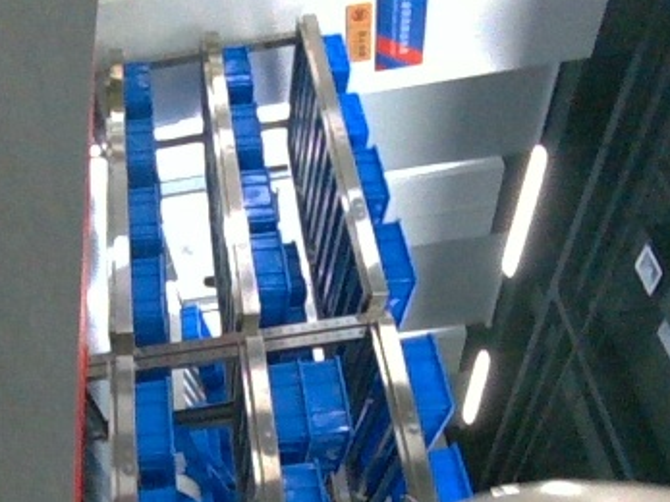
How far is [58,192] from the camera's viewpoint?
0.76m

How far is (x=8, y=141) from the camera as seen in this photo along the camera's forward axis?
0.62 meters

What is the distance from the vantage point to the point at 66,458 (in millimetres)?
619

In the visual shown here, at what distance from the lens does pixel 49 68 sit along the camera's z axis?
79.6 centimetres

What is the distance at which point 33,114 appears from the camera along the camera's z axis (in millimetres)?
707
